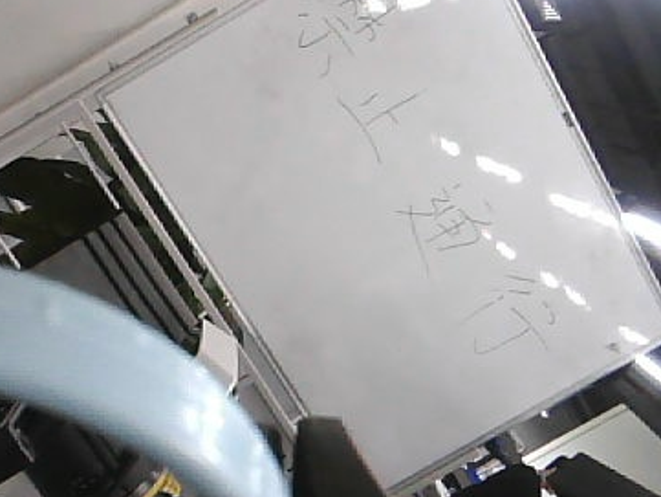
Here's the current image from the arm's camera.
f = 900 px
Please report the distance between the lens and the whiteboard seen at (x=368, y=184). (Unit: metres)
Its depth is about 2.060 metres.
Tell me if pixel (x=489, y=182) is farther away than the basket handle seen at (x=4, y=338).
yep
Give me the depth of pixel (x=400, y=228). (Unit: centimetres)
Its depth is about 209.1 centimetres.
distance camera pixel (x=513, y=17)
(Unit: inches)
Maybe 79.5 inches.
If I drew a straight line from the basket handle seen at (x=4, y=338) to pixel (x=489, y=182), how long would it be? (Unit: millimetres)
About 2073 millimetres apart.
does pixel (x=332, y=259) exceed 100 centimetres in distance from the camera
yep
